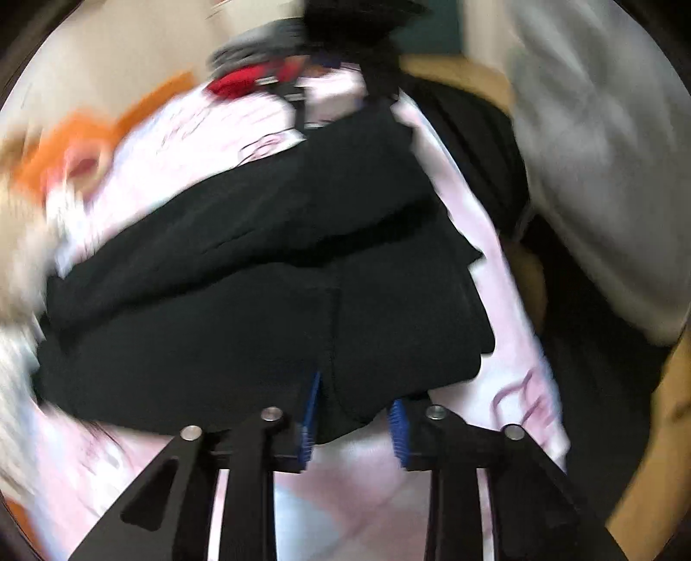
I want to know how far point (295, 470) is from the camera. Answer in cm. Tell me briefly. I'd say 6.7 centimetres.
distance from camera to point (374, 519)? Answer in cm. Tell me briefly. Close to 10.3 centimetres.
I want the one farther from the camera, point (472, 374) or point (256, 339). Tell me briefly. My answer is point (256, 339).
